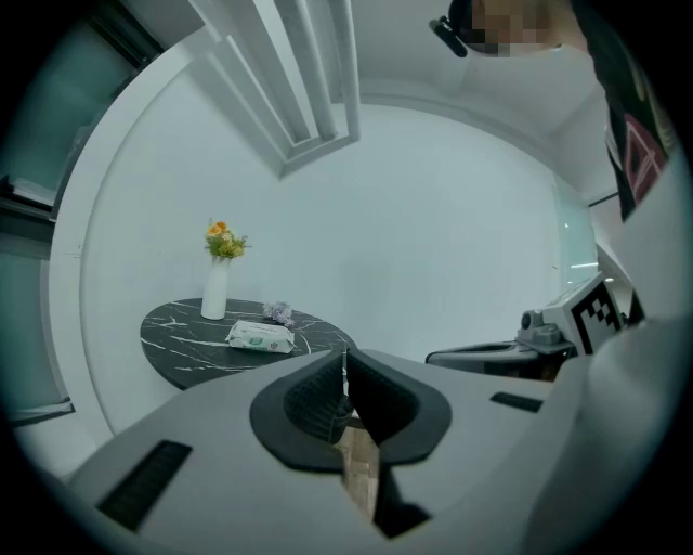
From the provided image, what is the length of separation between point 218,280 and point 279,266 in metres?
0.51

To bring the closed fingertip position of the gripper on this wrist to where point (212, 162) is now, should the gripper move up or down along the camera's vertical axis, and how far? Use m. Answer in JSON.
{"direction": "up", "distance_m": 0.570}

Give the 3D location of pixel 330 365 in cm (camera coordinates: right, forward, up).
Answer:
(-0.9, 9.1, -5.6)

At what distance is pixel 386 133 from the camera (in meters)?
1.00

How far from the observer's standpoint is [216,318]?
506 millimetres

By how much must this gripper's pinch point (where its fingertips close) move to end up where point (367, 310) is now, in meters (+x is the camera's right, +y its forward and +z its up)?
(0.122, 0.803, -0.160)

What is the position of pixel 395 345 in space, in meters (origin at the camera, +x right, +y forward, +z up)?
(0.294, 0.874, -0.416)

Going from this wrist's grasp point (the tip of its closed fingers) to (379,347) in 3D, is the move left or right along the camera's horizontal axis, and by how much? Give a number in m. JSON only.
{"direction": "right", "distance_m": 0.192}

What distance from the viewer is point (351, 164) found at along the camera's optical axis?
1012mm

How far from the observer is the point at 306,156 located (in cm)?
107.0

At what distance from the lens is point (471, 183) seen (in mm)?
888

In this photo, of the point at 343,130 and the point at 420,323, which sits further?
the point at 343,130

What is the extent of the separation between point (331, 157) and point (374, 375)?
4.320 feet

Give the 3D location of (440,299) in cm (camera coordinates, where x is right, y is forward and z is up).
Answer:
(55.4, 86.5, -15.4)

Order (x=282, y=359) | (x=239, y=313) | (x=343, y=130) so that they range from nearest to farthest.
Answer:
(x=282, y=359), (x=239, y=313), (x=343, y=130)

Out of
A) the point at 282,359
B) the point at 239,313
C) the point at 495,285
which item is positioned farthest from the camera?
the point at 495,285

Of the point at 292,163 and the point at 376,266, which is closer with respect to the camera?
the point at 376,266

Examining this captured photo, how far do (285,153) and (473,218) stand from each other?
1.43m

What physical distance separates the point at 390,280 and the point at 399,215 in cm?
40.0

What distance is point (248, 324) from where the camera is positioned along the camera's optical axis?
453 mm

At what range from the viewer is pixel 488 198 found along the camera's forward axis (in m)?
0.86

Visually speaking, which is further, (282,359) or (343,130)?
(343,130)

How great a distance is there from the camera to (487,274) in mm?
835

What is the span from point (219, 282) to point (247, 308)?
0.28 meters

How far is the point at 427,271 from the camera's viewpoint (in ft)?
2.91

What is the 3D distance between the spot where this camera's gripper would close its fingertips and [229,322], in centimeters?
62.3

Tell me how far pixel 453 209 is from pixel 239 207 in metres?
1.29
